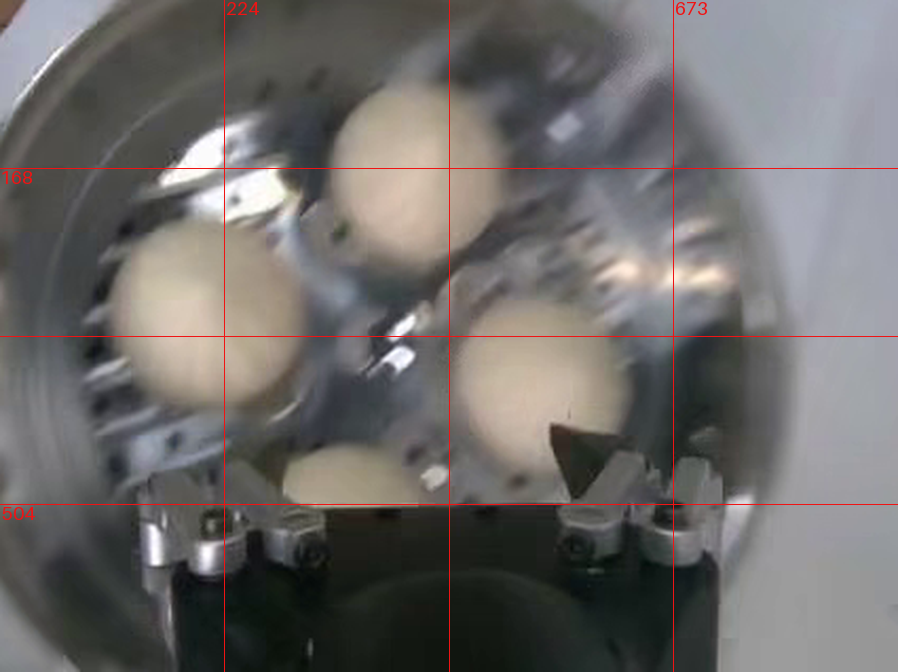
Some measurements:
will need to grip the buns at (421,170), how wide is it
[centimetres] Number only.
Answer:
7.2
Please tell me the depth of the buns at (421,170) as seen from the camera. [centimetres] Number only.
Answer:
26.9
